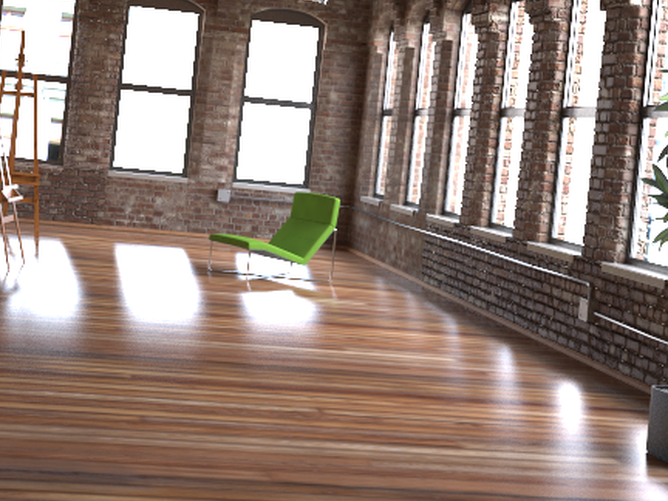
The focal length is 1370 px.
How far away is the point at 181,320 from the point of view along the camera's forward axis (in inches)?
364

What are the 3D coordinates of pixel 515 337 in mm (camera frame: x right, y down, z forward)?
(1333, 635, 10151)

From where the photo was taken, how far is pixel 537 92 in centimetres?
1055

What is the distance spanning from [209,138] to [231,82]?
2.35 feet

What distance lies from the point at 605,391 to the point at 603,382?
35cm

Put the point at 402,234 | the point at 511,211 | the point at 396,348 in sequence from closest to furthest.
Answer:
the point at 396,348
the point at 511,211
the point at 402,234

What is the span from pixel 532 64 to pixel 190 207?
6650mm

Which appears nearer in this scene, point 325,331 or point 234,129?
point 325,331

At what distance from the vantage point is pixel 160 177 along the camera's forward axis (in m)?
16.3

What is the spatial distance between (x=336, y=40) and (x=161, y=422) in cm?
1097

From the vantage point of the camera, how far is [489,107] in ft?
39.0

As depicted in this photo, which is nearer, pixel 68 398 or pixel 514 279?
pixel 68 398

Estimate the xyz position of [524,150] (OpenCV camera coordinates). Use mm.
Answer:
(1501, -785, 10742)

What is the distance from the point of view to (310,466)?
556 cm

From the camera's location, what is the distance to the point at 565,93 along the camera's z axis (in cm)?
1041

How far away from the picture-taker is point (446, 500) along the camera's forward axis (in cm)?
525

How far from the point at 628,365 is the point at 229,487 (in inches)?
162

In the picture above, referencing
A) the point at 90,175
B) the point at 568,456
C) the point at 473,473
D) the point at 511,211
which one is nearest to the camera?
the point at 473,473

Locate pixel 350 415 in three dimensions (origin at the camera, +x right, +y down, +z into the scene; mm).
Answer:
(78, 785, 6669)

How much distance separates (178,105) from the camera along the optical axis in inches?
646

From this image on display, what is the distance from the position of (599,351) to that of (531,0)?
3.12m

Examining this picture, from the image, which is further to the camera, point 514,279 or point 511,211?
point 511,211

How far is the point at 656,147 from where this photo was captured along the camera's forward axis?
346 inches
